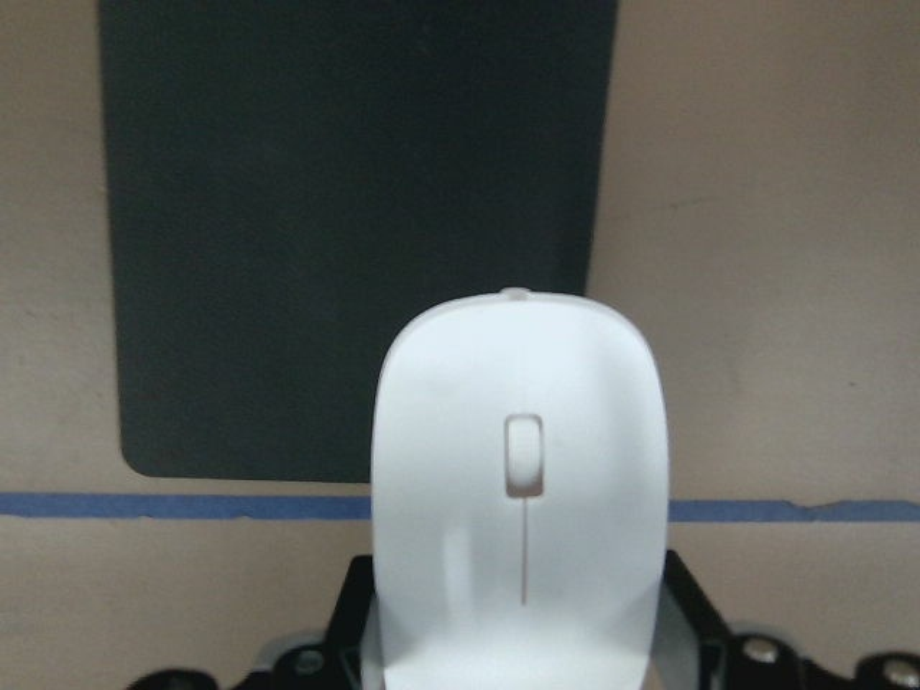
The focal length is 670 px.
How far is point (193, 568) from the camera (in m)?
0.256
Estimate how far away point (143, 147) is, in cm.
21.5
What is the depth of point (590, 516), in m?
0.158
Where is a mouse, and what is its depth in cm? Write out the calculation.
Position in the image: (519, 446)
Edge pixels: (373, 488), (667, 488)
Apparent size = 667 - 373 = 294 px
Real size ≈ 6.9 cm
Distance from the camera = focal length * real size / apparent size = 670 * 6.9 / 294 = 15.7 cm
